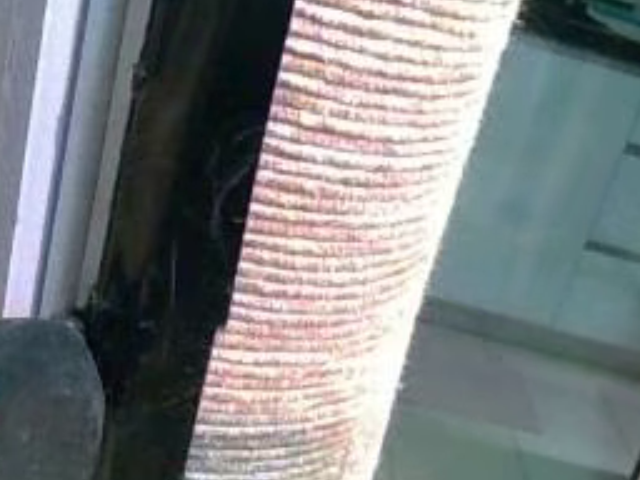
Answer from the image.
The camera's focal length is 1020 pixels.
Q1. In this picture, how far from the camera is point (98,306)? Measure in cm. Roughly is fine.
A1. Somewhere near 10cm.

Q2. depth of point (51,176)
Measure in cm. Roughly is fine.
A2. It's about 9cm away.

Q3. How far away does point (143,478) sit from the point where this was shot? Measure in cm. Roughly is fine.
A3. It's 10cm away.

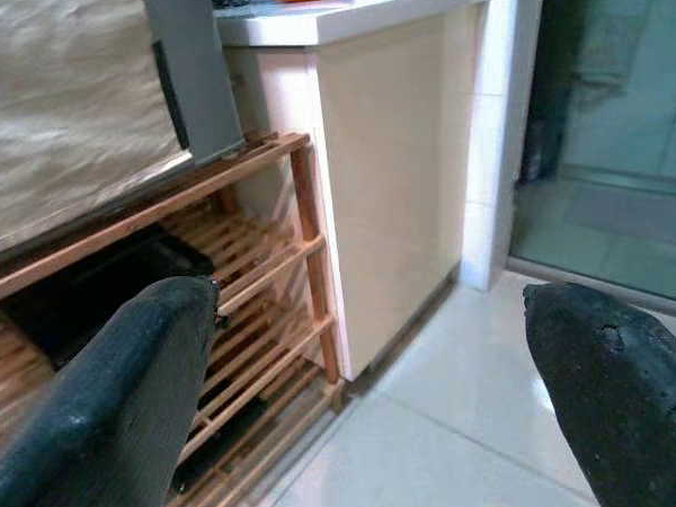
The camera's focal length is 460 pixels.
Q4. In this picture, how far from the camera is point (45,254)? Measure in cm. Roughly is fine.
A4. Somewhere near 46cm.

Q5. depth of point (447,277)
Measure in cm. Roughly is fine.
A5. It's about 125cm away.

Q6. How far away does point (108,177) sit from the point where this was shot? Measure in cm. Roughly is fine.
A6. It's 48cm away.

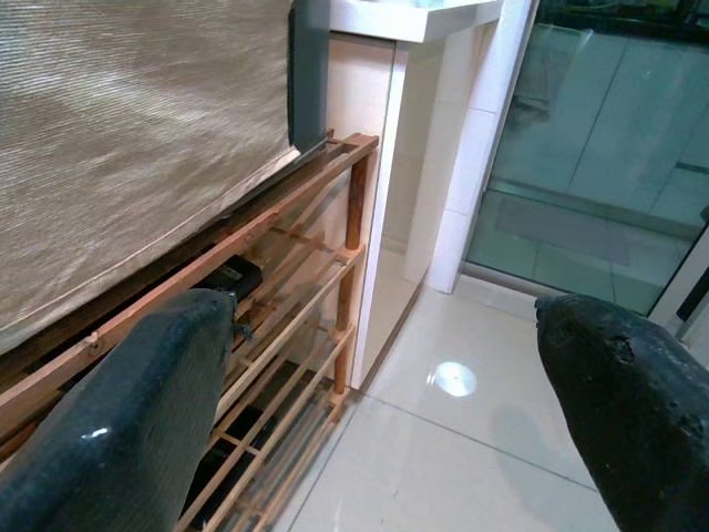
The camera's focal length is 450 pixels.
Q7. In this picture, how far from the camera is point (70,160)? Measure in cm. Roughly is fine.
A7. Somewhere near 23cm.

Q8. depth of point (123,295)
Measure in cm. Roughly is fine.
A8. It's about 30cm away.

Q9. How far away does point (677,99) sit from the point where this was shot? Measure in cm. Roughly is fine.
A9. It's 115cm away.

